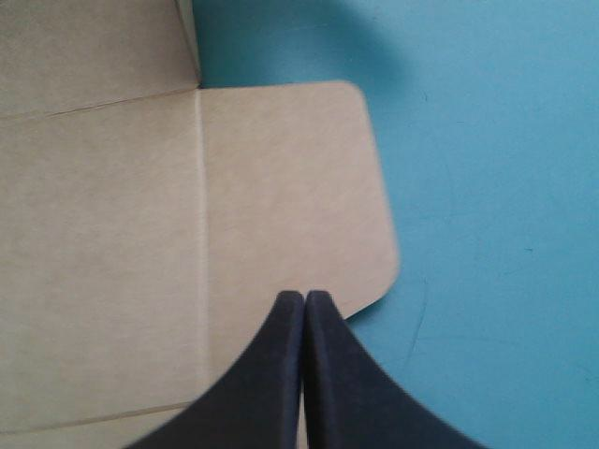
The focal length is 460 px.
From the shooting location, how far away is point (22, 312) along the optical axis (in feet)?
0.752

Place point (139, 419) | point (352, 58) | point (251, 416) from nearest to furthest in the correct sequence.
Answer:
point (251, 416)
point (139, 419)
point (352, 58)

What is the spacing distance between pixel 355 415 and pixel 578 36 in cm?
30.2

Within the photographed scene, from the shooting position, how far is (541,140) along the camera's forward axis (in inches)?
10.06

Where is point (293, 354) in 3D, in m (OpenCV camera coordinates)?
(-0.001, 0.029, 0.088)

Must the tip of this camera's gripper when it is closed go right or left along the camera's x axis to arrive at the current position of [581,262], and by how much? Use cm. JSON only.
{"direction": "right", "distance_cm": 13.7}

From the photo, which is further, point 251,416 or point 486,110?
point 486,110

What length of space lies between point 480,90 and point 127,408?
0.250 metres

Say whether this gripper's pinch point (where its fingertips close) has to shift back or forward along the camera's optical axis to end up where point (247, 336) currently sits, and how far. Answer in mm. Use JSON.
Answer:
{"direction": "forward", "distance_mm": 95}

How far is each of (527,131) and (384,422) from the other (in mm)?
235

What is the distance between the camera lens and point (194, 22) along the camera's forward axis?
0.305 metres

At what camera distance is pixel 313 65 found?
0.287m

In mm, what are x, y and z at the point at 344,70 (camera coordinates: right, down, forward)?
(28, -81, 284)

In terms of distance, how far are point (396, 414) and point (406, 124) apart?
0.216 m

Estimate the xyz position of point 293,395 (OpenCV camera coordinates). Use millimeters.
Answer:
(-1, 31, 75)

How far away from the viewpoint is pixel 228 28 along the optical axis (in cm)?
30.4

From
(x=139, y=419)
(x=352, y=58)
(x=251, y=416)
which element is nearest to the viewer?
(x=251, y=416)

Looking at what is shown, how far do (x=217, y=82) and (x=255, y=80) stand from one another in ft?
0.076

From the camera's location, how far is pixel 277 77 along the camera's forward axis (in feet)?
0.937

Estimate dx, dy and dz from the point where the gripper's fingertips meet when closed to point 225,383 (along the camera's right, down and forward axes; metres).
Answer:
(-0.013, -0.002, -0.045)

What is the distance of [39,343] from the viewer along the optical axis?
223mm

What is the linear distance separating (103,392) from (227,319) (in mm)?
64

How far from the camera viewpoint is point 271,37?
300 mm

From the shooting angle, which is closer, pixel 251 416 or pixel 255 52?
pixel 251 416

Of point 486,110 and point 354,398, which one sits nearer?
point 354,398

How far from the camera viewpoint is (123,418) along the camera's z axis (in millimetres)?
210

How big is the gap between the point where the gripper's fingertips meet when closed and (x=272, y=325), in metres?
0.027
